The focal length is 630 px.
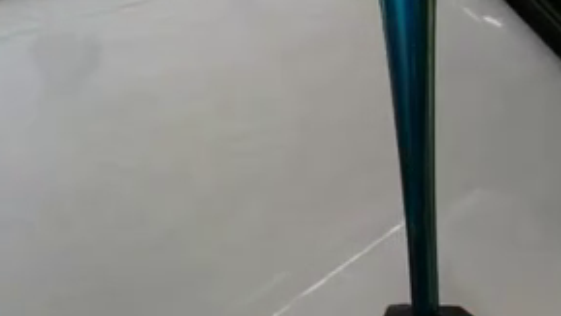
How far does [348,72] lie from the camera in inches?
17.36

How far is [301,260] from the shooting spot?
34.0cm

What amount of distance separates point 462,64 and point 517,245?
16.4 centimetres

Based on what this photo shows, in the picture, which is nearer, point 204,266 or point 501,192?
point 204,266

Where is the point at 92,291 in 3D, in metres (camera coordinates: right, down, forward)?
(-0.085, 0.062, 0.298)

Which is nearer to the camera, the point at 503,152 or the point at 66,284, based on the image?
the point at 66,284

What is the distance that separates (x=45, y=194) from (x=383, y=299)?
18.0 cm

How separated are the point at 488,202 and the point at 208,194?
19.1cm

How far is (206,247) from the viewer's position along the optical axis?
32.8cm

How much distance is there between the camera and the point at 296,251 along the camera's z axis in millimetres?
343

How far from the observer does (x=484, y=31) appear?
531mm

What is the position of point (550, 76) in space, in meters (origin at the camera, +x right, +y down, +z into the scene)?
(0.234, -0.072, 0.529)

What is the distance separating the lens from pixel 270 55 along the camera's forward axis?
1.394 ft

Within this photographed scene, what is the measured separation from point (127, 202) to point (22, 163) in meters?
0.051

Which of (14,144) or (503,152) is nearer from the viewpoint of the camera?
(14,144)

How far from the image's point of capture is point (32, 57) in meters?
0.366

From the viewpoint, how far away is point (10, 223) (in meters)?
0.306

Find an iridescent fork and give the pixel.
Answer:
(404,63)
